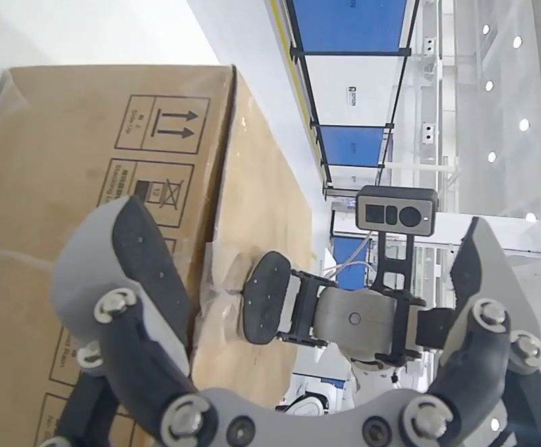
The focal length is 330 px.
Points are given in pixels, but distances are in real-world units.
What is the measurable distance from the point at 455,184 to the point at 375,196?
23.588ft

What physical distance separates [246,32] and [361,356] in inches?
92.22

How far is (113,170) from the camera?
6.89 inches

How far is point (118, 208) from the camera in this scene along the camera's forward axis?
0.322 ft

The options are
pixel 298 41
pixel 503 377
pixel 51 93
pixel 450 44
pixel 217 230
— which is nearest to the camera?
pixel 503 377

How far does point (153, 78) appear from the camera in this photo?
18.3 cm

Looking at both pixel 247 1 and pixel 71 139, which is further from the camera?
pixel 247 1

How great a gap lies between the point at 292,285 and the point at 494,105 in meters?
7.42

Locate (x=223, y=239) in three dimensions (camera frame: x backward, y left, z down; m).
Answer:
(-0.172, 0.024, 0.008)

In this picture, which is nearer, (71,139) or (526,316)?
(526,316)

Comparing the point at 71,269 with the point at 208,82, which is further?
the point at 208,82

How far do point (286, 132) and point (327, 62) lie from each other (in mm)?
825

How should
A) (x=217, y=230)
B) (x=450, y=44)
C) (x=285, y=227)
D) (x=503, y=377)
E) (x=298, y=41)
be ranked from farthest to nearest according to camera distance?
1. (x=450, y=44)
2. (x=298, y=41)
3. (x=285, y=227)
4. (x=217, y=230)
5. (x=503, y=377)

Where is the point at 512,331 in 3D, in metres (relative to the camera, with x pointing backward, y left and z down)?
(-0.073, -0.059, 0.027)

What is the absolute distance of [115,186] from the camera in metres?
0.17

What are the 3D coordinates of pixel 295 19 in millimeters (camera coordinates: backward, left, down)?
(-2729, -212, -1804)

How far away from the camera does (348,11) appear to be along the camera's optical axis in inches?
99.02

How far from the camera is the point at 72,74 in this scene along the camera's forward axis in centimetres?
19.9

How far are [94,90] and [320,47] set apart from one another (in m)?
3.29

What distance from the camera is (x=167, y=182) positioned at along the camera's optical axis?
0.542ft

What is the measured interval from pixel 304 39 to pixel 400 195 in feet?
10.43

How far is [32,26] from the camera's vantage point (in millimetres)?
229

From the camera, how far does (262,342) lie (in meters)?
0.21
